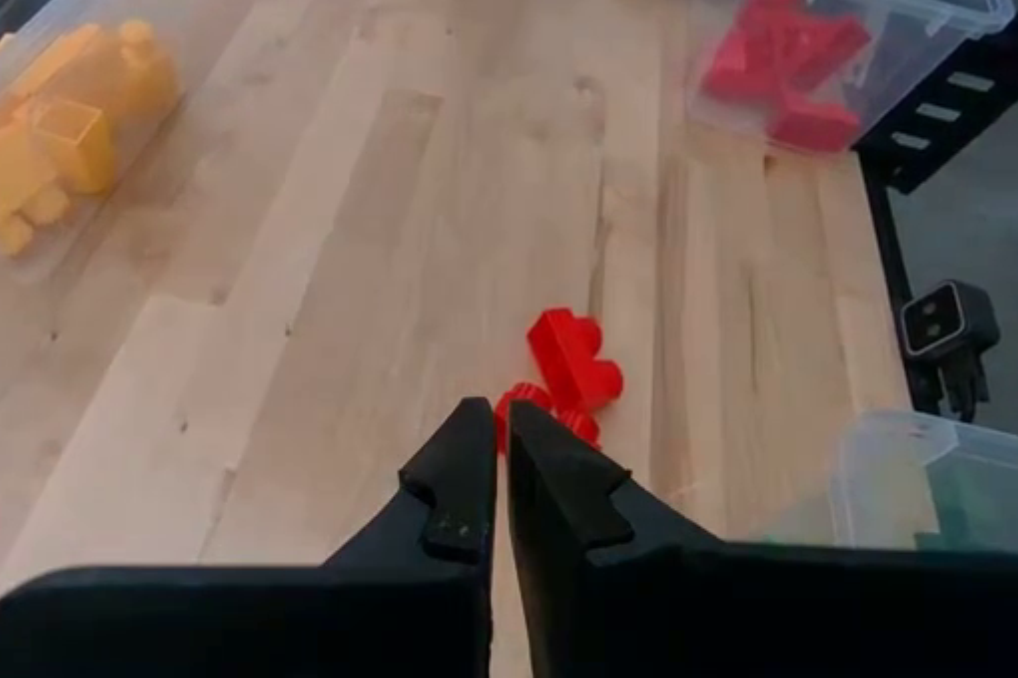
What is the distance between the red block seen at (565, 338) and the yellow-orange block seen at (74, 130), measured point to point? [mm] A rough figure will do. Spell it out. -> Three hundred thirty-one millimetres.
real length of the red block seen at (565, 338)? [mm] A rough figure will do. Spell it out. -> Sixty-seven millimetres.
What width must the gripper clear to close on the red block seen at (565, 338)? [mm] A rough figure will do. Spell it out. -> Forty millimetres.
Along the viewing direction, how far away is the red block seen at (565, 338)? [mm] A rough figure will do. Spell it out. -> Four hundred millimetres.
